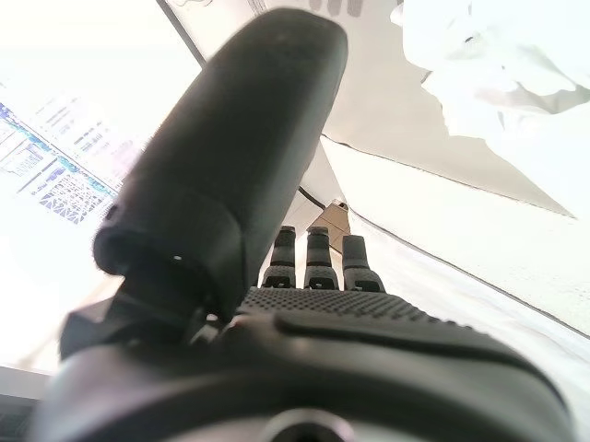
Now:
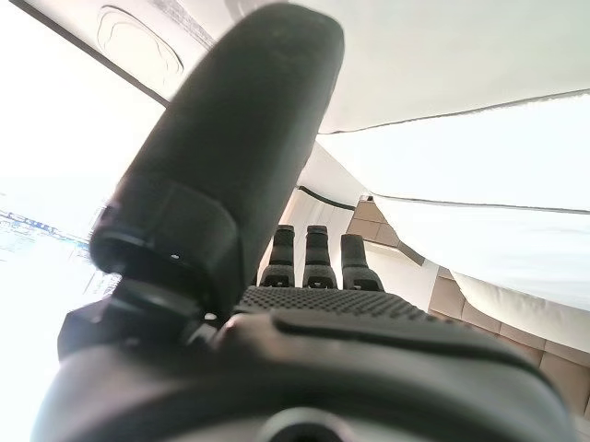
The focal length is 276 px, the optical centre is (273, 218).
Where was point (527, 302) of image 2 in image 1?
hidden
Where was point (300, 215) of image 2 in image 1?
hidden
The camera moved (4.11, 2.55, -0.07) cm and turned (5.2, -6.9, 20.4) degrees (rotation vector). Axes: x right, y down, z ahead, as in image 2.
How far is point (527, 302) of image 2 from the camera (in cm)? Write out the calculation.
In image 1: hidden, so can't triangulate
Estimated depth ≈ 133.0 cm
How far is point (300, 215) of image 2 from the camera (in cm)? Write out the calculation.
In image 1: hidden, so can't triangulate
Estimated depth ≈ 334.3 cm
